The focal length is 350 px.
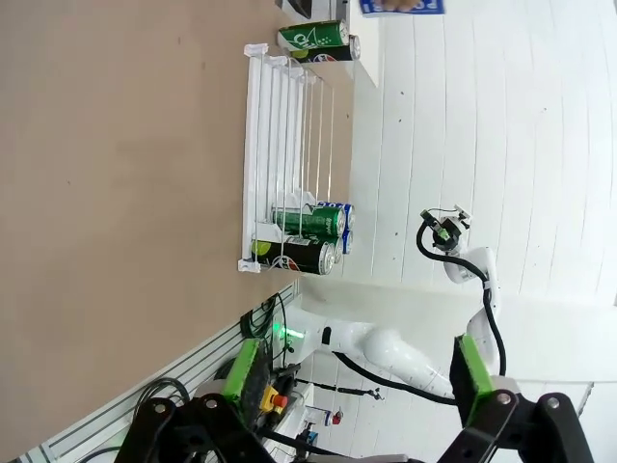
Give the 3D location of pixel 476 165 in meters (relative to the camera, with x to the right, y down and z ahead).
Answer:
(0.973, -0.400, 1.821)

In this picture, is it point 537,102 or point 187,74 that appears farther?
point 537,102

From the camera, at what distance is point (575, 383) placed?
66.72 inches

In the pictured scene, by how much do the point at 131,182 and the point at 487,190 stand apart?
1925mm

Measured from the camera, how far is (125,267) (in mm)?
354

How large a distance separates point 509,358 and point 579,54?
196.8 centimetres

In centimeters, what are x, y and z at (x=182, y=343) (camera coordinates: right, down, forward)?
(-17.8, 15.5, 46.1)

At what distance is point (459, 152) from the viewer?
1.850 meters

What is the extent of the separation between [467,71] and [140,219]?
2021 mm

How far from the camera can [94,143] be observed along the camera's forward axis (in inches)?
11.53

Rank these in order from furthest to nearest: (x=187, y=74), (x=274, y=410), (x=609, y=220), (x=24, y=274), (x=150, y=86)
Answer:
(x=609, y=220), (x=274, y=410), (x=187, y=74), (x=150, y=86), (x=24, y=274)

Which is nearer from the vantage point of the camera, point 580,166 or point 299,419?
point 299,419

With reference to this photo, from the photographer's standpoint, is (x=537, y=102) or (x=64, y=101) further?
(x=537, y=102)

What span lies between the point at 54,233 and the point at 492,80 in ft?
7.044

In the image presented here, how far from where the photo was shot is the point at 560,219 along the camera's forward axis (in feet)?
5.467

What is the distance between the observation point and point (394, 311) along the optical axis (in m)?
2.111

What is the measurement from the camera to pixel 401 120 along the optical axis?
77.24 inches

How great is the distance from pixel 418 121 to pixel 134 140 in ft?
6.163

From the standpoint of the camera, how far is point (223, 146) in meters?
0.500

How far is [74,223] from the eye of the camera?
0.284m

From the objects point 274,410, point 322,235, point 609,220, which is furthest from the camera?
point 609,220

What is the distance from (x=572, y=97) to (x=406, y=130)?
1.090m

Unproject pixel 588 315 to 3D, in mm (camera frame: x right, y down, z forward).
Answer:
(1765, 507, 1640)
